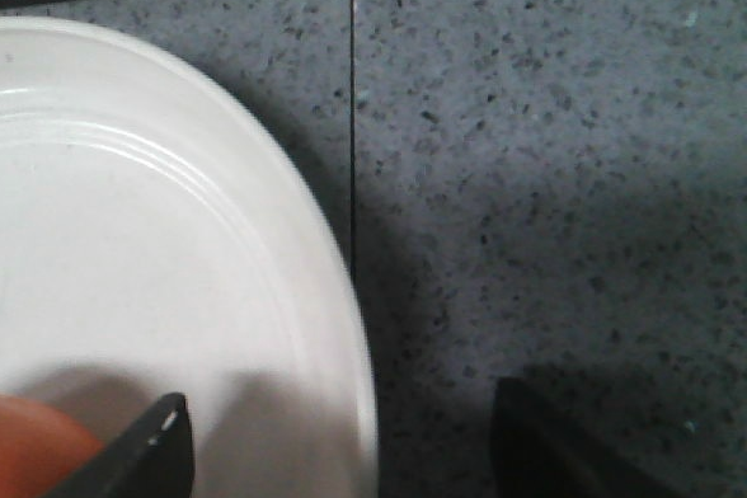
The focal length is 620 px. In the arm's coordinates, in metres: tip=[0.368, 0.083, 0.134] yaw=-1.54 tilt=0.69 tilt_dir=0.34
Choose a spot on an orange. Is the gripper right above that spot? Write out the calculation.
Orange: pixel (5, 449)
Where the gripper would land: (352, 434)
Gap right in the image ≈ -0.054 m
Gap up in the image ≈ -0.001 m
Image right, in the arm's axes = (cos(yaw), sin(yaw)) = (cos(-1.54), sin(-1.54)) = (0.031, -1.000)
Image up, in the arm's axes = (-sin(yaw), cos(yaw)) = (1.000, 0.031)
Move = gap right * image right + gap up * image up = -0.054 * (0.031, -1.000) + (-0.001) * (1.000, 0.031) = (-0.003, 0.054) m
Goal = tip + move = (0.368, 0.083) + (-0.003, 0.054) = (0.365, 0.137) m
Length of the move = sqrt((-0.003)^2 + 0.054^2) = 0.054 m
Lined up (within 0.02 m)? 0.054 >= 0.02, so no
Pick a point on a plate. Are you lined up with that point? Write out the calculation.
Plate: pixel (135, 250)
Where the gripper would land: (352, 434)
Gap right in the image ≈ -0.057 m
Gap up in the image ≈ 0.045 m
Image right, in the arm's axes = (cos(yaw), sin(yaw)) = (cos(-1.54), sin(-1.54)) = (0.031, -1.000)
Image up, in the arm's axes = (-sin(yaw), cos(yaw)) = (1.000, 0.031)
Move = gap right * image right + gap up * image up = -0.057 * (0.031, -1.000) + 0.045 * (1.000, 0.031) = (0.043, 0.058) m
Goal = tip + move = (0.368, 0.083) + (0.043, 0.058) = (0.411, 0.141) m
Length of the move = sqrt(0.043^2 + 0.058^2) = 0.072 m
Lined up (within 0.02 m)? 0.072 >= 0.02, so no
